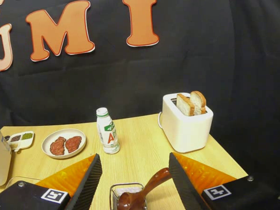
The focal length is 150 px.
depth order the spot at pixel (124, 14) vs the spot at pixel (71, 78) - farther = The spot at pixel (71, 78)
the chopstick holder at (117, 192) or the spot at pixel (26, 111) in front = The chopstick holder at (117, 192)
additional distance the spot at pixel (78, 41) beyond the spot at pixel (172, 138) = 0.101 m
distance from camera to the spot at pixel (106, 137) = 0.457 m
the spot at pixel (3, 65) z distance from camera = 0.552 m
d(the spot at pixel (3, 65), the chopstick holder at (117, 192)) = 0.891 m
